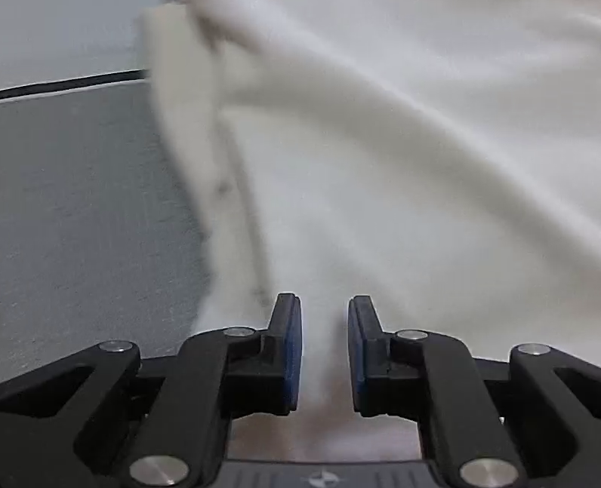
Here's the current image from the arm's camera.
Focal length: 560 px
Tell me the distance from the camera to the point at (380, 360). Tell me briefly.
About 10.7 centimeters.

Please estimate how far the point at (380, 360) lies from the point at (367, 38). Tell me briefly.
About 15.6 centimeters apart.

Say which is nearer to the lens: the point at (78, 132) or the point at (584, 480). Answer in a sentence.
It looks like the point at (584, 480) is nearer.

